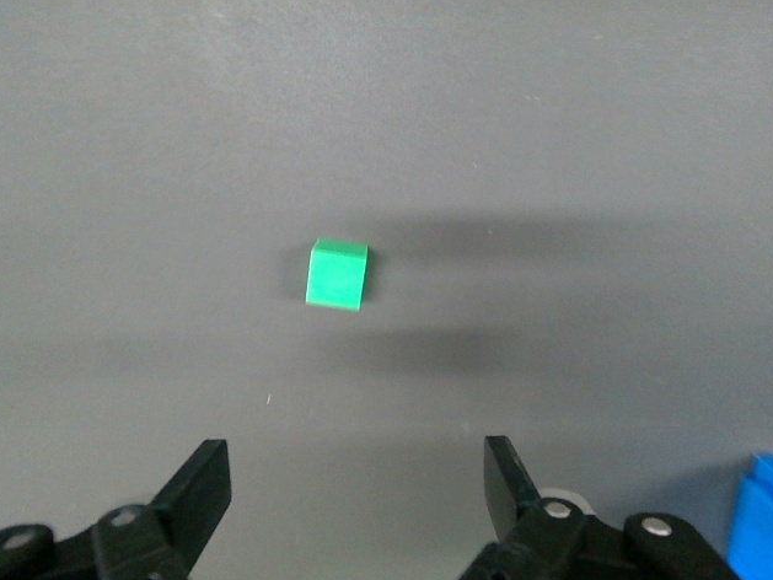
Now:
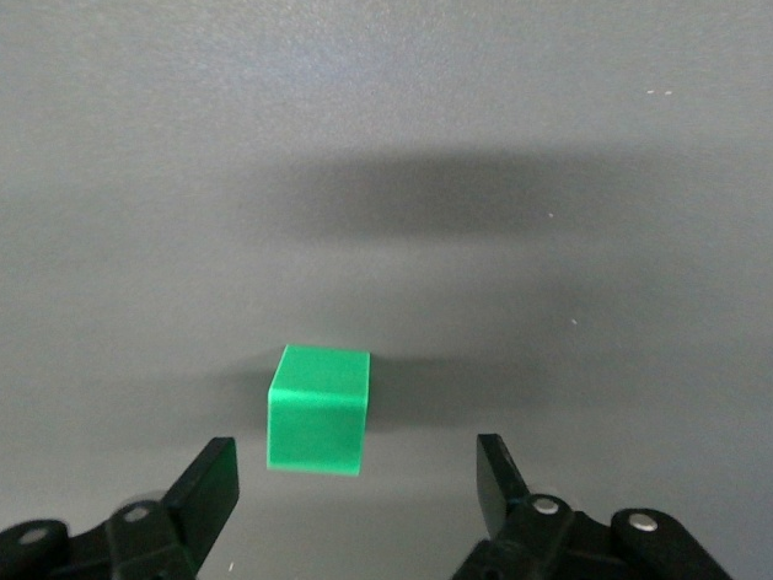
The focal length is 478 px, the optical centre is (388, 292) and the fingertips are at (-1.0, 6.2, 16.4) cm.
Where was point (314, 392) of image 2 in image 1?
[338, 253]
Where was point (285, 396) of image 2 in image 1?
[321, 254]
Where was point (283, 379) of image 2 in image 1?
[319, 247]
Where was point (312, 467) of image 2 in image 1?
[333, 304]
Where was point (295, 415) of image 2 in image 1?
[325, 265]
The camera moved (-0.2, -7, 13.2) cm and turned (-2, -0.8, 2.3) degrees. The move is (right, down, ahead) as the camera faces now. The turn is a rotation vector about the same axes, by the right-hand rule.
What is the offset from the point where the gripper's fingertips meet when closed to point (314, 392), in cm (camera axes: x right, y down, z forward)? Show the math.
Same point in image 1: (338, 253)
Lens distortion: small
Corrected for the turn = (338, 253) rotated by (2, 0.8, -2.3) degrees = (343, 238)
Shift in y = 238 - 392 = -154 px
Pixels from centre = 238 - 292 = -54 px
Depth = (focal length × move down - pixels from centre × move ahead) / shift = (478 × (-7) - (-54) × 13.2) / (-154) = (-3346 - (-712.8)) / (-154) = -2633.2 / (-154) = 17.1 cm
Right of the camera = (x - centre x) × depth / focal length = (314 - 388) × 17.1 / 478 = -2.6 cm
Down from the camera = (y - centre y) × depth / focal length = (392 - 292) × 17.1 / 478 = 3.6 cm
From the fingertips = (right, down, depth) - fingertips = (-2.6, 3.6, 17.1) - (-1.0, 6.2, 16.4) = (-1.6, -2.6, 0.7) cm
Would the fingertips close on that exact spot? no
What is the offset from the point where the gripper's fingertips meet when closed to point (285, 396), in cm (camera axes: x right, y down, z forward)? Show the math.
Same point in image 1: (321, 254)
Lens distortion: small
Corrected for the turn = (321, 254) rotated by (2, 0.8, -2.3) degrees = (326, 240)
Shift in y = 240 - 396 = -156 px
Pixels from centre = 240 - 292 = -52 px
Depth = (focal length × move down - pixels from centre × move ahead) / shift = (478 × (-7) - (-52) × 13.2) / (-156) = (-3346 - (-686.4)) / (-156) = -2659.6 / (-156) = 17.0 cm
Right of the camera = (x - centre x) × depth / focal length = (285 - 388) × 17.0 / 478 = -3.7 cm
Down from the camera = (y - centre y) × depth / focal length = (396 - 292) × 17.0 / 478 = 3.7 cm
From the fingertips = (right, down, depth) - fingertips = (-3.7, 3.7, 17.0) - (-1.0, 6.2, 16.4) = (-2.7, -2.5, 0.6) cm
Would the fingertips close on that exact spot? no
